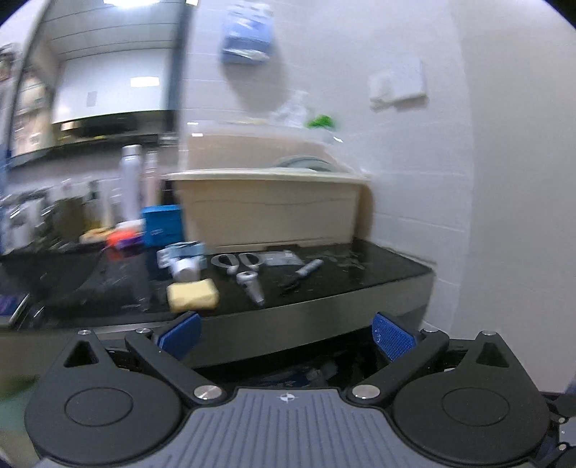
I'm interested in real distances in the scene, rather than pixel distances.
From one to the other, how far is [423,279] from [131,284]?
0.495 meters

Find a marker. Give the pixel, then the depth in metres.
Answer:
(308, 268), 0.425 metres

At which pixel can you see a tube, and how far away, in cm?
(252, 284), 35.6 cm

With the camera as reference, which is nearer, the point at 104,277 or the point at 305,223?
the point at 104,277

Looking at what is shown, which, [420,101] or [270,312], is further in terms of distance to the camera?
[420,101]

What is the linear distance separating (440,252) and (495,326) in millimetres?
180

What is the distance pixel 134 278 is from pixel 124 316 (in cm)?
11.6

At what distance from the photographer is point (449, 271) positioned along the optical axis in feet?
1.444

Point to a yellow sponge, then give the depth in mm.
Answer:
(193, 293), 298 mm

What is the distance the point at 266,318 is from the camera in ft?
1.057

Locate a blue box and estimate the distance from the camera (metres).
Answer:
(162, 225), 0.525 metres

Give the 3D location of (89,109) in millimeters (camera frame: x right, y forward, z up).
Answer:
(-577, 531, 411)

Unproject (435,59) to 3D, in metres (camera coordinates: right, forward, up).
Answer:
(0.290, 0.370, 0.382)

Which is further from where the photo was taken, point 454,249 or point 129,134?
point 129,134

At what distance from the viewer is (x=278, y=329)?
0.335 m

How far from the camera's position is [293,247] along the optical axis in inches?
22.08

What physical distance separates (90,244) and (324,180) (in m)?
0.580

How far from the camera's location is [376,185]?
0.602 metres

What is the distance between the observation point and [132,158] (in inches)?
23.21

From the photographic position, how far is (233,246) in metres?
0.512

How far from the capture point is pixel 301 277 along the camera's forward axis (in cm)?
40.3
